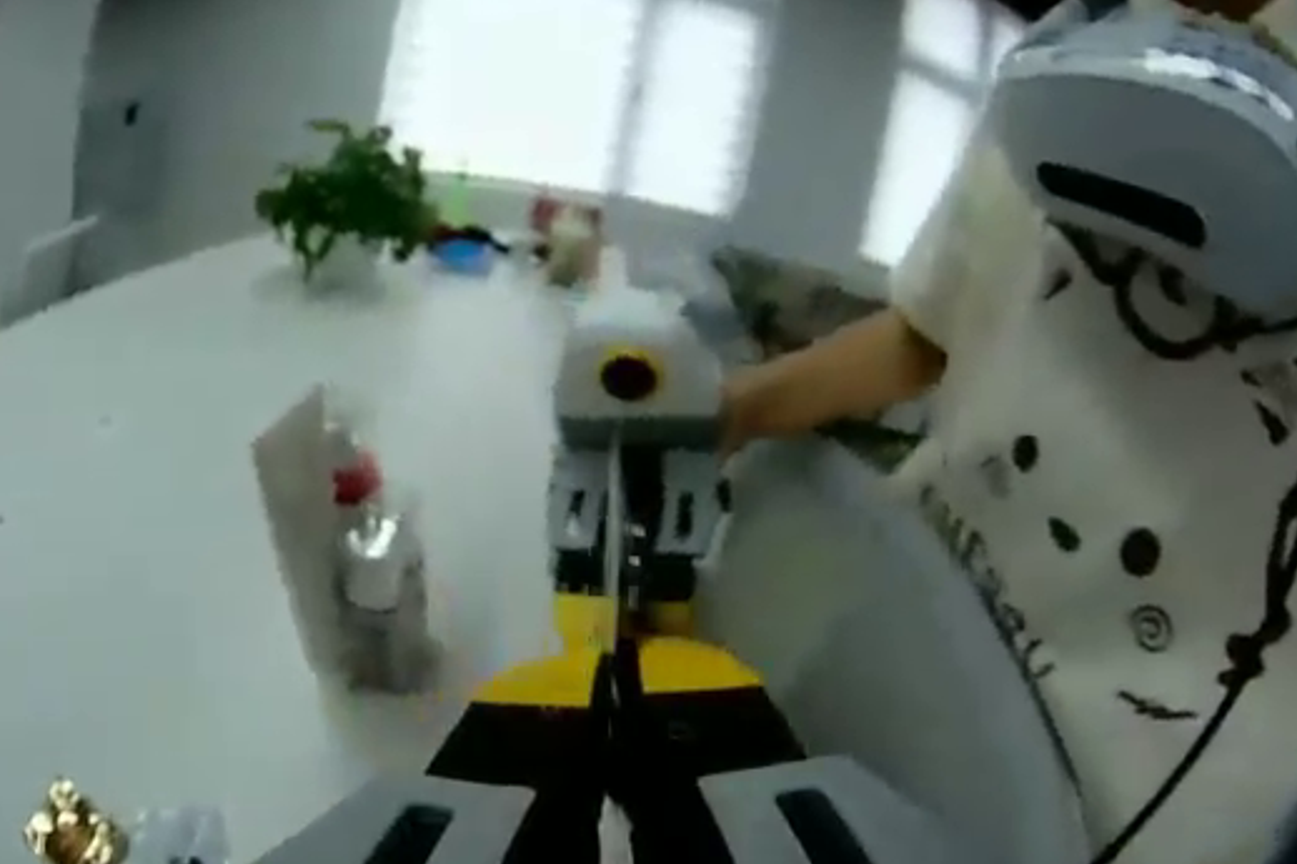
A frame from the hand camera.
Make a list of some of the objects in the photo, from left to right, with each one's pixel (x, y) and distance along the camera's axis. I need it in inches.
1. green potted plant: [371, 194]; 35.0 in
2. clear plastic bottle: [386, 644]; 9.8 in
3. blue container: [476, 259]; 49.3 in

